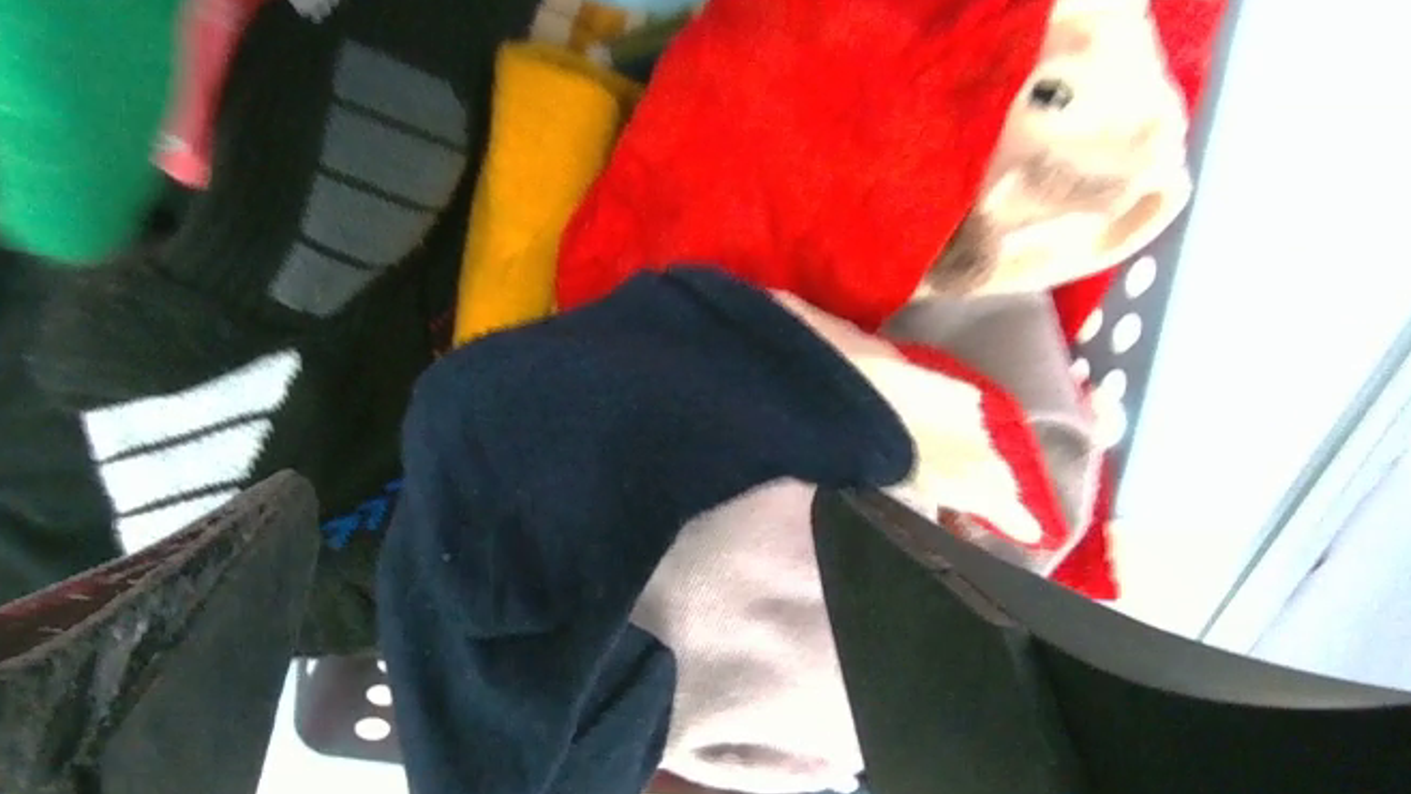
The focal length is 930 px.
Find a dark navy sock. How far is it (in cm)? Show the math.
Position in the image: (610, 417)
Edges: (404, 747), (768, 297)
Span in the image = √((768 − 404)² + (747 − 297)²) = 579 px
True span ≈ 9.8 cm
Depth = focal length × true span ÷ span in the image = 930 × 9.8 ÷ 579 = 15.7 cm
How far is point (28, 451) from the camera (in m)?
0.279
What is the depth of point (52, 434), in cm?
27.7
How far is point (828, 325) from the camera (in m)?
0.179
